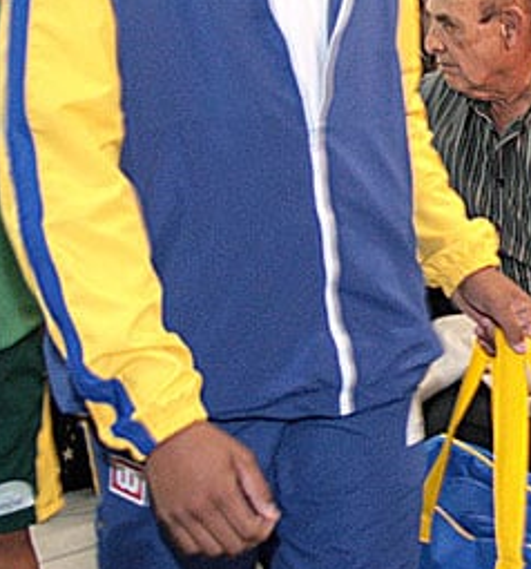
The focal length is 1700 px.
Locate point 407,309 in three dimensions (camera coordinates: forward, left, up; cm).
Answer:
(184, -15, -3)

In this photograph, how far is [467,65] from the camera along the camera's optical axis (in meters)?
2.68

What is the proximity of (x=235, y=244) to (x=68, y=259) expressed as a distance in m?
0.18

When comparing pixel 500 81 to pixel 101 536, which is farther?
pixel 500 81

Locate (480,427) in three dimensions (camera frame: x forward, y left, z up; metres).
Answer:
(2.79, -0.35, -0.23)

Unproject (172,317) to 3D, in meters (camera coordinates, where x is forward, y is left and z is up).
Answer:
(1.74, 0.09, -0.03)

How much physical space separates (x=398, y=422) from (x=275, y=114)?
38cm

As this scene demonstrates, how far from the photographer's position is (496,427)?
6.79 feet

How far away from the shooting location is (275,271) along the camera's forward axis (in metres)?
1.74

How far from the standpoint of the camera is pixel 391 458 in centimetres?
185

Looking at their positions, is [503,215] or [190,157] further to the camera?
[503,215]

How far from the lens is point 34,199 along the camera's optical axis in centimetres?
167

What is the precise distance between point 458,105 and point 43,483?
0.96m

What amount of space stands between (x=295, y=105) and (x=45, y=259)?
0.29 metres

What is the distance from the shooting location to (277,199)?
1.73 meters

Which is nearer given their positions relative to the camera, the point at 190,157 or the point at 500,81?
the point at 190,157

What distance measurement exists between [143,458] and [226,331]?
0.52 ft

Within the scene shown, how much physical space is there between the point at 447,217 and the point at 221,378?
1.40 feet

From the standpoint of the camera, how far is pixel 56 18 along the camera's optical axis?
1.65m

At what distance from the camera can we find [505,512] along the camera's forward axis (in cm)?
205

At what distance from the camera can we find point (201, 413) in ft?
5.49
